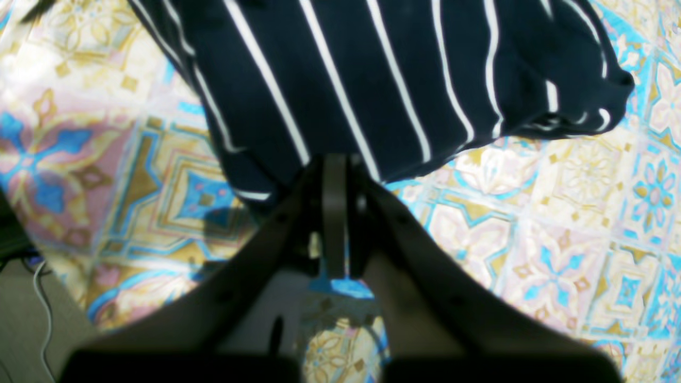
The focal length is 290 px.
Which is nearer in depth, pixel (351, 247) or pixel (578, 261)? -> pixel (351, 247)
Which is nearer in depth, pixel (501, 129) or pixel (95, 153)? -> pixel (95, 153)
Which is nearer in depth, pixel (542, 69) or pixel (620, 179)? -> pixel (542, 69)
Pixel (572, 134) is how far from the camera? [inches] -> 8.9
Estimate the true distance between pixel (501, 129) and pixel (620, 179). [inches] -> 5.2
Please give distance of pixel (578, 261) from pixel (572, 134). [inches] -> 4.2
